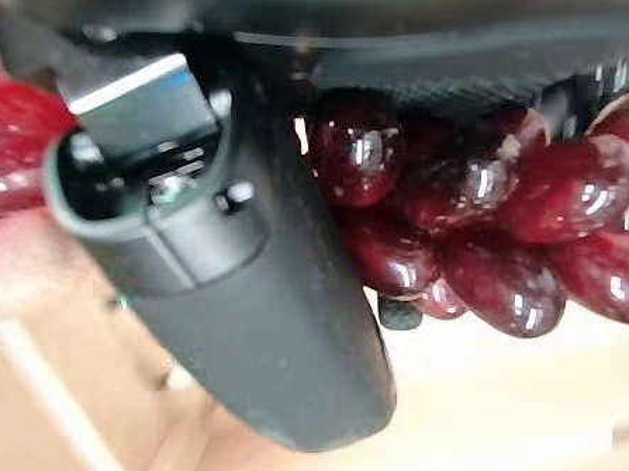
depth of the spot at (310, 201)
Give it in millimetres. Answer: 71
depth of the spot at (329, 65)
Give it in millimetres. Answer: 61
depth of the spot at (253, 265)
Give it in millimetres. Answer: 61
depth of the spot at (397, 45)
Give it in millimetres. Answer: 56
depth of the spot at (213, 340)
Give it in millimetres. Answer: 68
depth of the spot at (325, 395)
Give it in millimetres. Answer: 83
